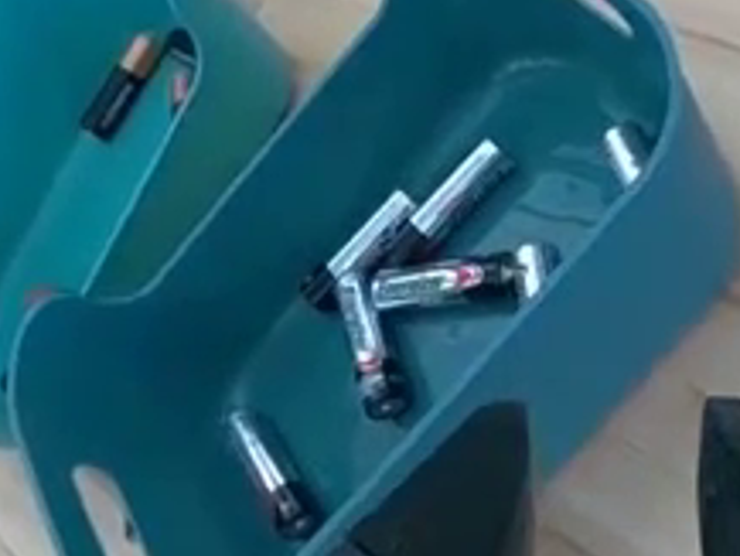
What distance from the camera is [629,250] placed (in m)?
0.239

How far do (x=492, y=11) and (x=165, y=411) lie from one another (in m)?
0.165

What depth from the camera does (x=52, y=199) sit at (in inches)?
19.91

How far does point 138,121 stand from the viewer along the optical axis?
49.3 cm

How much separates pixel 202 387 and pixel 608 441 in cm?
14.6

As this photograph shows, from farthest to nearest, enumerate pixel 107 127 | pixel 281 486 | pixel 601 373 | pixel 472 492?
pixel 107 127 → pixel 281 486 → pixel 601 373 → pixel 472 492

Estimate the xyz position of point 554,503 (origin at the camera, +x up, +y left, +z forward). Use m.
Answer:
(-0.062, -0.051, 0.303)

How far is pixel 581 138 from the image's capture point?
336 mm

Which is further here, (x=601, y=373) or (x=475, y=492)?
(x=601, y=373)

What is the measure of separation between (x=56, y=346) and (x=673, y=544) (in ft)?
0.629

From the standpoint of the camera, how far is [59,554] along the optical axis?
0.299 meters

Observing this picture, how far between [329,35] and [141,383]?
15.7cm

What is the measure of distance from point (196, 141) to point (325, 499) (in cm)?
13.3

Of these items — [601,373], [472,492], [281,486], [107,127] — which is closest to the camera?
[472,492]

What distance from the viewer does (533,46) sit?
0.347 meters

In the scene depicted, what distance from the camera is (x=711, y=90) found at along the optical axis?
1.041 ft

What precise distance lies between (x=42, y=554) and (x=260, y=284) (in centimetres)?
14.8

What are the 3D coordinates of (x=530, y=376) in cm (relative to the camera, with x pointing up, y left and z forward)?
(-2.2, -3.7, 25.0)

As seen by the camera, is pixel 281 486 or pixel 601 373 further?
pixel 281 486

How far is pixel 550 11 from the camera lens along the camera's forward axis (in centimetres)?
32.4

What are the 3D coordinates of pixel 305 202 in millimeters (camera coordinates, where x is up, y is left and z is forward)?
(24, 20, 367)

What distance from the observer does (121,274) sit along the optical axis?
0.387 m
